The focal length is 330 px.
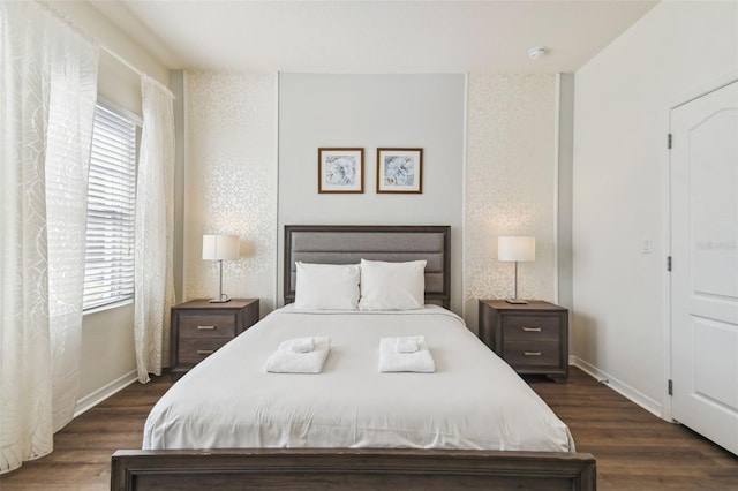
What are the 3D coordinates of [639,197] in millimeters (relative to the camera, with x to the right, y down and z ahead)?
(2086, -369, 2570)

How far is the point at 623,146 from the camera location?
2.74 metres

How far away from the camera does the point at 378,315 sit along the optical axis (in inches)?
104

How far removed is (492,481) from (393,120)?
3023 mm

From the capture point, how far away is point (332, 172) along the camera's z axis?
132 inches

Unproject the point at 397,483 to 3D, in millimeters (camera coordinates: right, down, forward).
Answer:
(100, 841, 1177)

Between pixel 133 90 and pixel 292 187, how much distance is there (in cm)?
153

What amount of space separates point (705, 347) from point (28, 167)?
407 cm

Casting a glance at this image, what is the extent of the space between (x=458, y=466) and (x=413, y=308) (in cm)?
169

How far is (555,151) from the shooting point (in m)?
3.36

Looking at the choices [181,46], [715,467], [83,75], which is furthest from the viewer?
[181,46]

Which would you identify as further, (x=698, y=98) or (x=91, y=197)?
(x=91, y=197)

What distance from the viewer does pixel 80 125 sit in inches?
85.4

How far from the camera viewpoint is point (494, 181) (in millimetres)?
3357

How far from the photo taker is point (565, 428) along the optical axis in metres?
1.24

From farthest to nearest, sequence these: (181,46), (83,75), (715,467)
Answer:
1. (181,46)
2. (83,75)
3. (715,467)

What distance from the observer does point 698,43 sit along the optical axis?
83.4 inches

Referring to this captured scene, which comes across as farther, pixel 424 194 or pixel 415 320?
pixel 424 194

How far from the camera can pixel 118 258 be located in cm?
277

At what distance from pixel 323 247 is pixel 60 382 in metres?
2.07

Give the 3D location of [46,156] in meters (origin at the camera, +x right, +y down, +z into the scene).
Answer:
(-1.95, -0.54, 2.02)

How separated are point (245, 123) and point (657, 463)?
159 inches

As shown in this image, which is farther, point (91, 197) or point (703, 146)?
point (91, 197)
